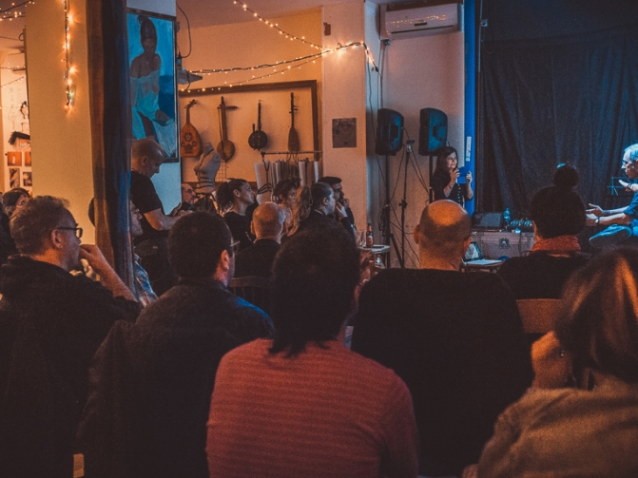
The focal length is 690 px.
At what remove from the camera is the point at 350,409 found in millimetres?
1349

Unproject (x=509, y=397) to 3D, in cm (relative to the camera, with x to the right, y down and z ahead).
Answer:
(52, 44, 193)

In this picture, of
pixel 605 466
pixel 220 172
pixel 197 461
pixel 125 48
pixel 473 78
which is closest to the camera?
pixel 605 466

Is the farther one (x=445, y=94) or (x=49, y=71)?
(x=445, y=94)

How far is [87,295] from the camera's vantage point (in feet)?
7.28

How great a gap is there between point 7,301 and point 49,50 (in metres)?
3.03

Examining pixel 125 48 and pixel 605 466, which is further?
pixel 125 48

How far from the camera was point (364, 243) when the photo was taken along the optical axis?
6.40m

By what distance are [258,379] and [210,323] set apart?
0.44 m

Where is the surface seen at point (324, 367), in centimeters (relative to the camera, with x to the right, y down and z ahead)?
(1, 26, 140)

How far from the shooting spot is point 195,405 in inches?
70.3

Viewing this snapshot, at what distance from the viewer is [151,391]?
1767 millimetres

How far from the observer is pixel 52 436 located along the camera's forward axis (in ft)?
6.82

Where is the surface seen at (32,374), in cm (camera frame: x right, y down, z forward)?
(-85, 40, 203)

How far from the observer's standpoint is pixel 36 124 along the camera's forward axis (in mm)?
4811

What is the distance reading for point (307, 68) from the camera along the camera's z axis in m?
8.64

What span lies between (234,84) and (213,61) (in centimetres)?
44

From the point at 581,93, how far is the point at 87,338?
6682 millimetres

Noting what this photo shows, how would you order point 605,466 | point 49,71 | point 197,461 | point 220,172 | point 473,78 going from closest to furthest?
point 605,466
point 197,461
point 49,71
point 473,78
point 220,172

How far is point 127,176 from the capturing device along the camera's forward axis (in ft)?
11.0

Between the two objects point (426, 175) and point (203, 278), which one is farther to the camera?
point (426, 175)

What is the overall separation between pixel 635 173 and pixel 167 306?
18.2 feet

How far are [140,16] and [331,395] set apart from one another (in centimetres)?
461
